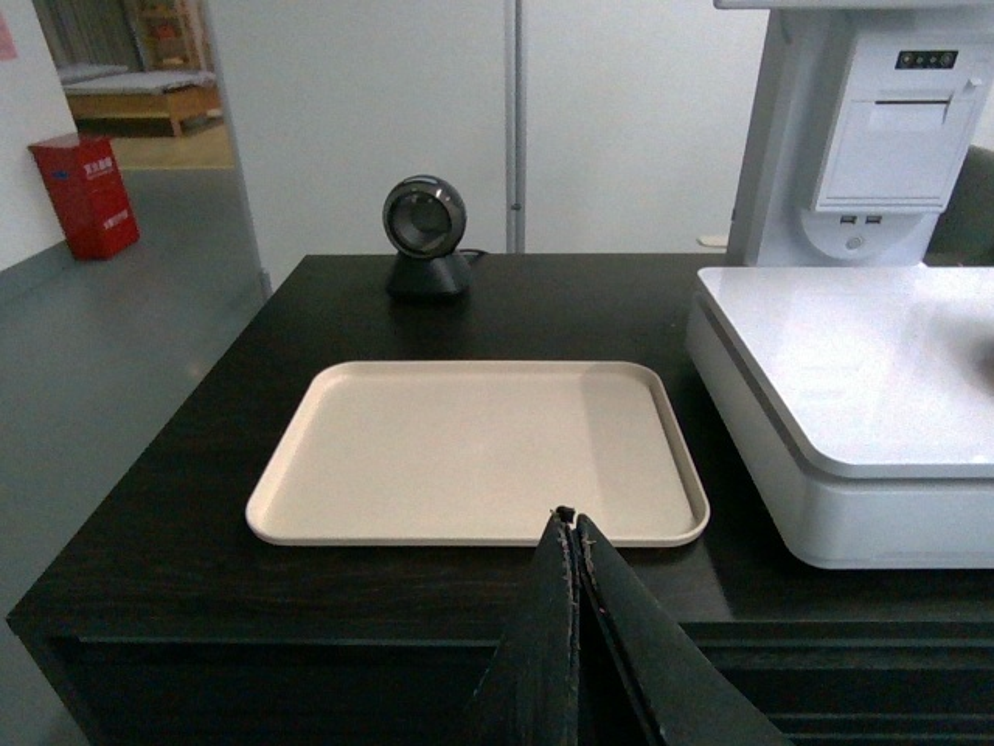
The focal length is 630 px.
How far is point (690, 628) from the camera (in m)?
0.346
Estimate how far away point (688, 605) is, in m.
0.354
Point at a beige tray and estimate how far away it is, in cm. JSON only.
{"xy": [398, 451], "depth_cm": 47.9}
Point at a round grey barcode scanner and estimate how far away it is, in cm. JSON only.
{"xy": [423, 209], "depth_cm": 68.1}
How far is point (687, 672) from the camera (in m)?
0.067
